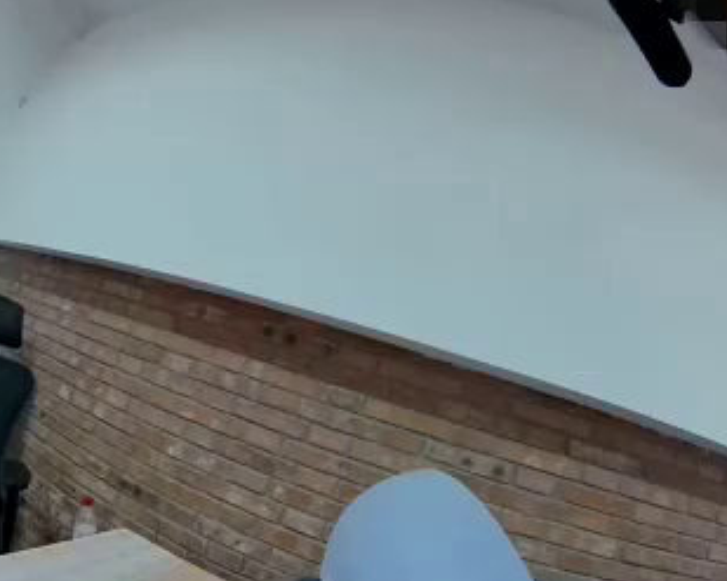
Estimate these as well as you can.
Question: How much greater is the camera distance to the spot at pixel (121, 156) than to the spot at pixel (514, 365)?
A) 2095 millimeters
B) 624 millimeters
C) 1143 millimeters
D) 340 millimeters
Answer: B) 624 millimeters

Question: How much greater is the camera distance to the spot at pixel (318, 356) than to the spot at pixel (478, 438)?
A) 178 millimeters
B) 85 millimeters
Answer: A) 178 millimeters

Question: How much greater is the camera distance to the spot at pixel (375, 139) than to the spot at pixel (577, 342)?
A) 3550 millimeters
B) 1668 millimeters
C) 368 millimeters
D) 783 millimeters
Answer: C) 368 millimeters

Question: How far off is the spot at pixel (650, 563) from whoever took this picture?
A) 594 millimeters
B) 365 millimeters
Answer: A) 594 millimeters

